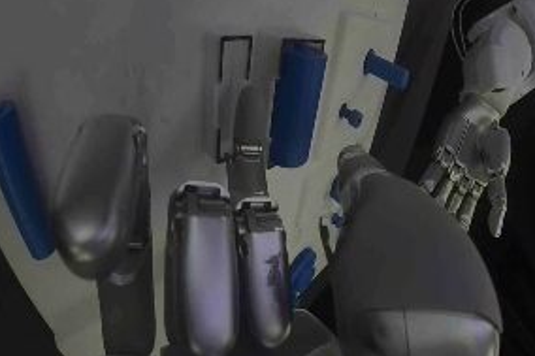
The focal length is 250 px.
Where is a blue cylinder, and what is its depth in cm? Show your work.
Position in the image: (300, 81)
Opposite edges: (273, 101), (317, 109)
Size in pixels = √((317 - 273)² + (109 - 101)²) = 45 px
Real size ≈ 2.7 cm
Distance from the camera = focal length × real size / size in pixels = 250 × 2.7 / 45 = 15.0 cm
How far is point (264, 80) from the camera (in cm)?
14.4
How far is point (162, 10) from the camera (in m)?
0.09
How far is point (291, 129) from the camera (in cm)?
15.1
